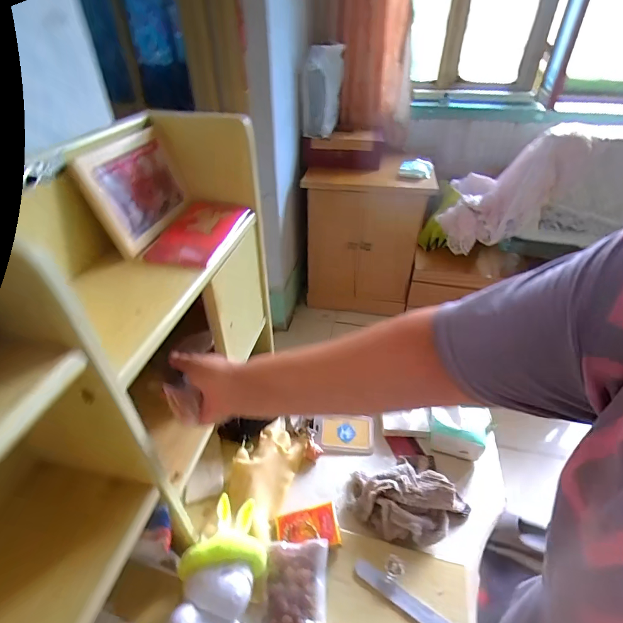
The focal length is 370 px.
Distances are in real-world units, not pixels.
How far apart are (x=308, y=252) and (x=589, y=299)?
1.924 metres

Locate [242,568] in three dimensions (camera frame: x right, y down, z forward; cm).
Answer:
(-8.6, 32.0, 45.7)

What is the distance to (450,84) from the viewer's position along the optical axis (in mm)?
2063

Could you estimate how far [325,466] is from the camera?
2.088ft

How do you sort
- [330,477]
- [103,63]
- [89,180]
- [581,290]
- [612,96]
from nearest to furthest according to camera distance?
[581,290], [89,180], [330,477], [103,63], [612,96]

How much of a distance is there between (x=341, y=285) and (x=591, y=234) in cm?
120.8

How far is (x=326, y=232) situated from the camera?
77.82 inches

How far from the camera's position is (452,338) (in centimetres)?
30.6

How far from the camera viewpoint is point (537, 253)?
5.625ft

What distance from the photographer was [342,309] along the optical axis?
227.5 centimetres

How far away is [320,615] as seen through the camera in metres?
0.460

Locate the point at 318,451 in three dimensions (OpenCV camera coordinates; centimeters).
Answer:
(1.2, 24.6, 64.3)

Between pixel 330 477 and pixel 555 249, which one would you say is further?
pixel 555 249

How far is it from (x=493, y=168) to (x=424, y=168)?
576mm

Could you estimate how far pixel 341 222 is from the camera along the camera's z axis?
1.906 meters

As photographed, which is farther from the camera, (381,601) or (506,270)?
(506,270)

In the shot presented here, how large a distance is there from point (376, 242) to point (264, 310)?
135.9 cm

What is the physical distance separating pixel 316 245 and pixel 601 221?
4.313 feet

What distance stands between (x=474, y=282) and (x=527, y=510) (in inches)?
42.37

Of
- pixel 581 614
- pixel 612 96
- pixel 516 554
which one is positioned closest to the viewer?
pixel 581 614

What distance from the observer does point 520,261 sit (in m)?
1.757

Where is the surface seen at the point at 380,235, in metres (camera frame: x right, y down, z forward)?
(0.361, -0.400, 1.919)

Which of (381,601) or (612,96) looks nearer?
(381,601)
